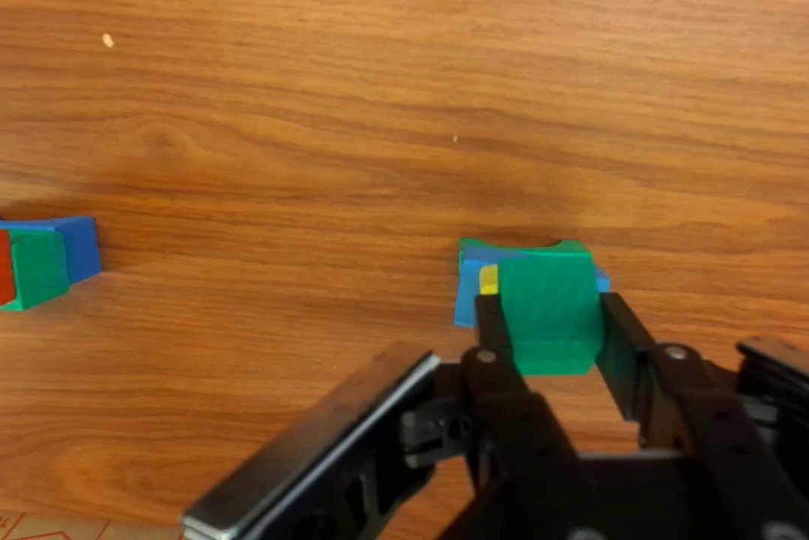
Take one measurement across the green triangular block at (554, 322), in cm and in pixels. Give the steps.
Physical span ~ 3.8 cm
Opposite edges: (541, 251), (565, 376)
Apparent span = sqrt((565 - 541)**2 + (376 - 251)**2) = 127 px
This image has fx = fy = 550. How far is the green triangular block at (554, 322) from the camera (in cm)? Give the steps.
Distance from the camera = focal length * physical span / apparent span = 550 * 3.8 / 127 = 16.5 cm
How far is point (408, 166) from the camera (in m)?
0.26
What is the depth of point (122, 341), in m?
0.29
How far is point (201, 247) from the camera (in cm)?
27.7
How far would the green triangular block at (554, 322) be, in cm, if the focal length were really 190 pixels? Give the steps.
Distance from the camera = focal length * physical span / apparent span = 190 * 3.8 / 127 = 5.7 cm
